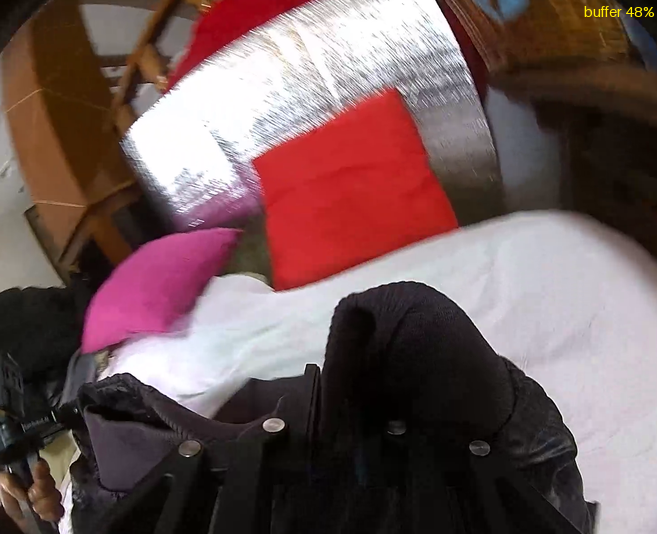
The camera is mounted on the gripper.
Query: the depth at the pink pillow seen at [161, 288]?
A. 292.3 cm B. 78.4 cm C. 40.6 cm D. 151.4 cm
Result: C
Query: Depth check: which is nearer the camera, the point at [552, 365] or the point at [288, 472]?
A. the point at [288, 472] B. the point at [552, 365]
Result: A
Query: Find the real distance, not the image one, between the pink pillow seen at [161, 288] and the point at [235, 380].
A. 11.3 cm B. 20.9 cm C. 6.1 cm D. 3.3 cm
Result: B
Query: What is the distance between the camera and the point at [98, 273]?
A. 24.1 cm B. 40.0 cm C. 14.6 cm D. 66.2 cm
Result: D
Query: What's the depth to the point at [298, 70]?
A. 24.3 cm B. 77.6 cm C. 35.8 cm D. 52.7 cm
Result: D
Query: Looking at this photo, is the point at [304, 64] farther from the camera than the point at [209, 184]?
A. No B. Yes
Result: A
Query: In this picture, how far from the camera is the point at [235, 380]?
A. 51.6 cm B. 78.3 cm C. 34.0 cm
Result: C
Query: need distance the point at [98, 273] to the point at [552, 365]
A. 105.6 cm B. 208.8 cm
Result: A
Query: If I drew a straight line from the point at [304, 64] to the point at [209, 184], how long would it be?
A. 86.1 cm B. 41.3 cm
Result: B
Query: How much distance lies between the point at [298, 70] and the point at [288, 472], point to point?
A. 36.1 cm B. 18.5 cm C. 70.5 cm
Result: C
